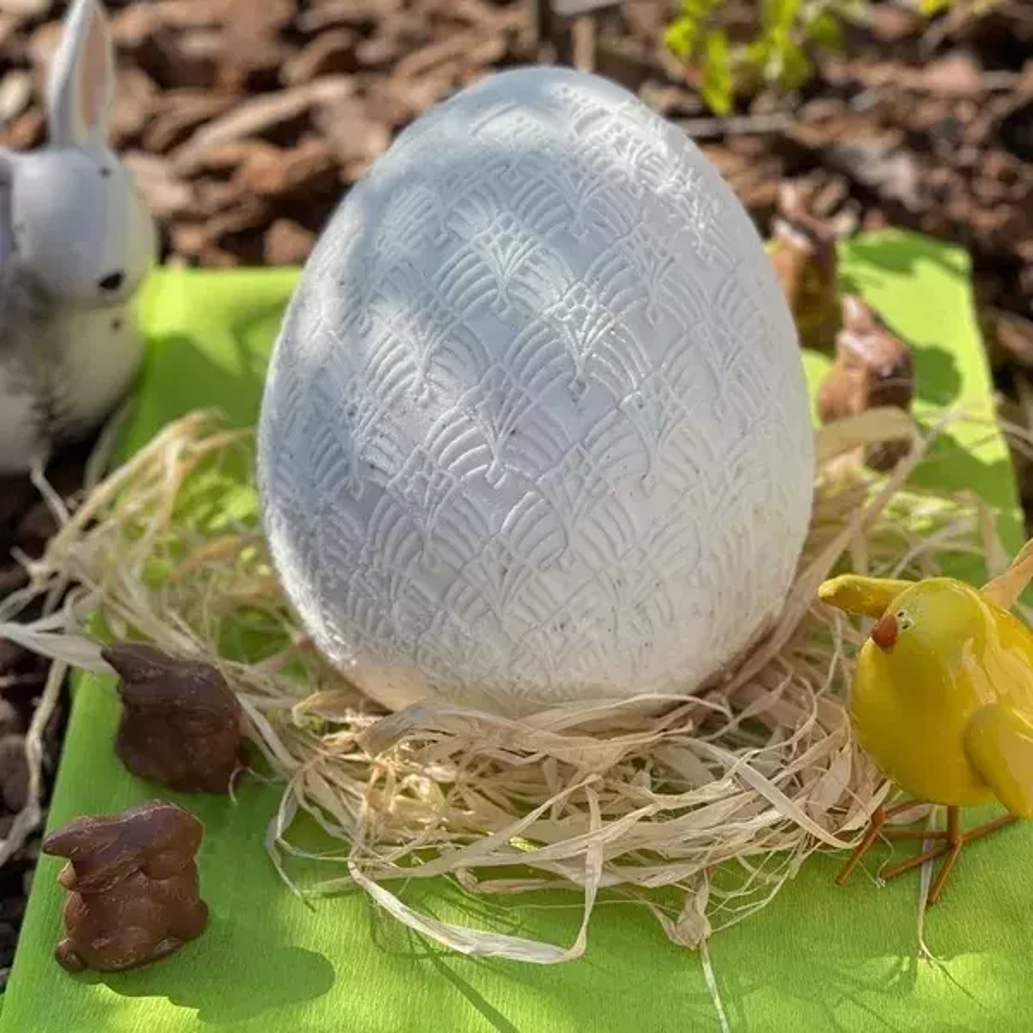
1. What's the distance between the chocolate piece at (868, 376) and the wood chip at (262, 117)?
approx. 0.240 metres
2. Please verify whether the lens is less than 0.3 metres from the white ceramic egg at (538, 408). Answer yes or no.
no
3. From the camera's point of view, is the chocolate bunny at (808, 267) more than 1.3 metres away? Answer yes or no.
no
